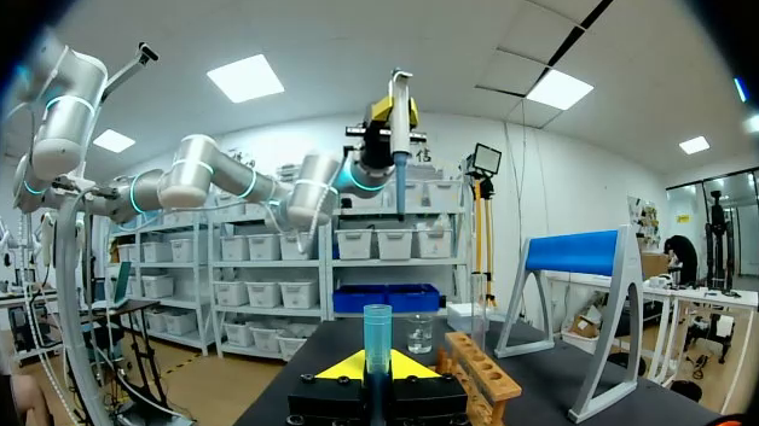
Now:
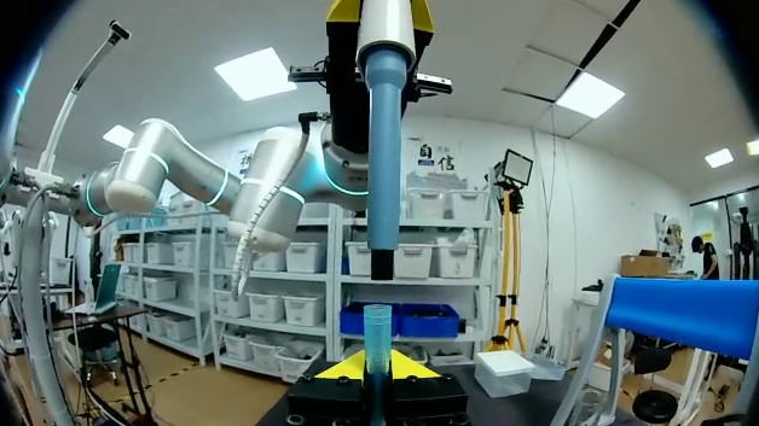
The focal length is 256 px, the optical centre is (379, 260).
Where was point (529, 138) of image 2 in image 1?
[501, 129]
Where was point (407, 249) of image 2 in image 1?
[390, 234]
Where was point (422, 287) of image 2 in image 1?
[404, 268]
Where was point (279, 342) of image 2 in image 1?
[278, 325]
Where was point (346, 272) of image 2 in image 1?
[336, 257]
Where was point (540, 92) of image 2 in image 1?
[511, 88]
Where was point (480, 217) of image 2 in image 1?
[454, 204]
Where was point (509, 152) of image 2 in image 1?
[479, 146]
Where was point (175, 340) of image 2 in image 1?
[177, 334]
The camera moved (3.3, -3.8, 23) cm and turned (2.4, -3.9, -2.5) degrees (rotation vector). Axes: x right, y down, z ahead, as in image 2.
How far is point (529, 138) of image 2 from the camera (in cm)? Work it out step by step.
Match in image 1: (501, 129)
Lens distortion: too large to triangulate
Depth ≈ 226.8 cm
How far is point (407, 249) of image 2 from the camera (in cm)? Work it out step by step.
Match in image 1: (390, 234)
Lens distortion: small
Without the rotation = (390, 234) rotated by (-2.4, 3.9, 2.5) degrees = (408, 246)
Shift in y = 246 − 249 = -3 px, too small to triangulate
Depth ≈ 170.4 cm
